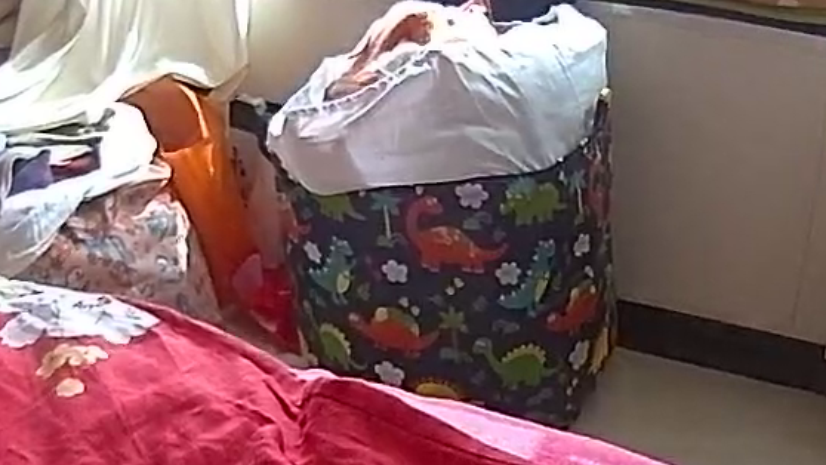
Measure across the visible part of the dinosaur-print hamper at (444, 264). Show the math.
Real size: about 50.4 cm
Edges: (290, 269), (611, 259)
Apparent size = sqrt((611 - 290)^2 + (269 - 259)^2) = 321 px
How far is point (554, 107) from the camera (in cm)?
124.0
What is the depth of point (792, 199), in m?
1.501
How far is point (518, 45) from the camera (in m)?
1.267
